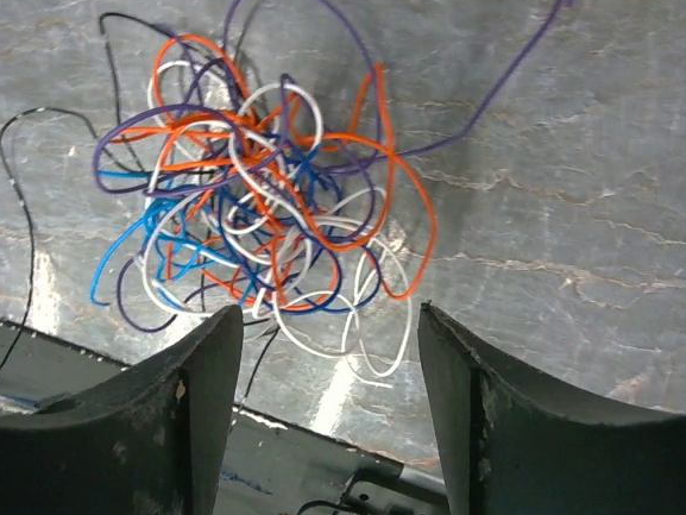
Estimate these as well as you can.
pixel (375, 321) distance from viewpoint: 9.8in
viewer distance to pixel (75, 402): 3.0in
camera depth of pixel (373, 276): 9.4in
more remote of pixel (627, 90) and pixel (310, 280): pixel (310, 280)
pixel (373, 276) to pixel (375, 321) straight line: 1.1in
